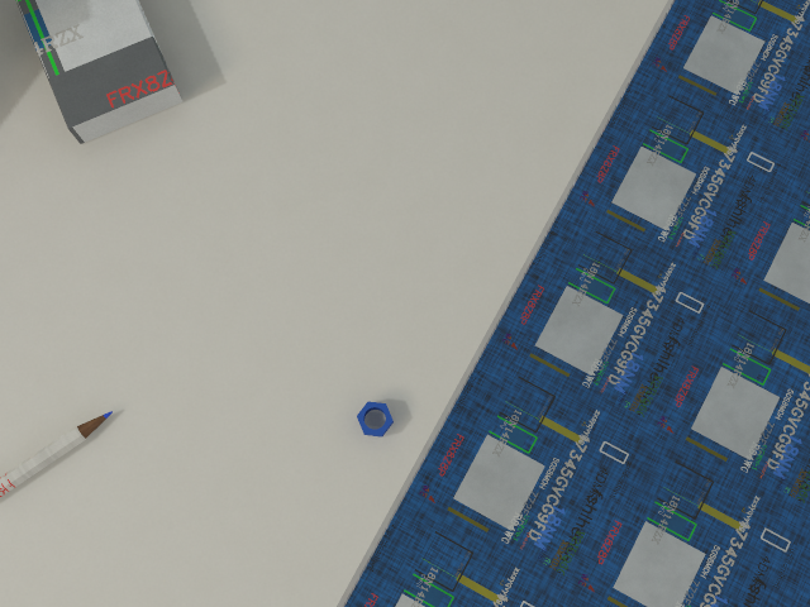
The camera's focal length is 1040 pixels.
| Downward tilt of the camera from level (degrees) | 77 |
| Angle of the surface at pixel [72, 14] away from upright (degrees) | 90 |
